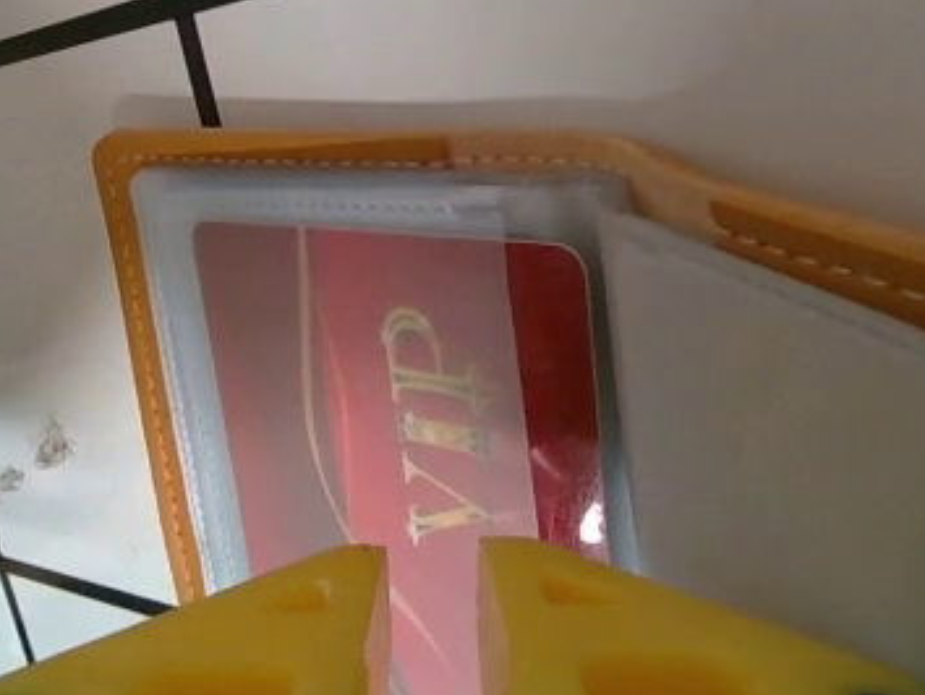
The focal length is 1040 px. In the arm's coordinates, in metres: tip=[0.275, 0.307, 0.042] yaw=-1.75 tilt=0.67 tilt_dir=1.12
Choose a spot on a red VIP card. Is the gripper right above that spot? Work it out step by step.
Red VIP card: at (403, 377)
Going straight down, the gripper lands at: (541, 499)
Offset right in the picture ≈ -0.017 m
Offset up in the picture ≈ 0.010 m
Picture right, in the arm's axes = (cos(yaw), sin(yaw)) = (cos(-1.75), sin(-1.75)) = (-0.178, -0.984)
Picture up, in the arm's axes = (-sin(yaw), cos(yaw)) = (0.984, -0.178)
Move = offset right * picture right + offset up * picture up = -0.017 * (-0.178, -0.984) + 0.010 * (0.984, -0.178) = (0.013, 0.015) m
Target = tip + move = (0.275, 0.307) + (0.013, 0.015) = (0.288, 0.322) m
Distance to move = sqrt(0.013^2 + 0.015^2) = 0.01985 m
Lined up (within 0.02 m)? 0.01985 < 0.02, so yes
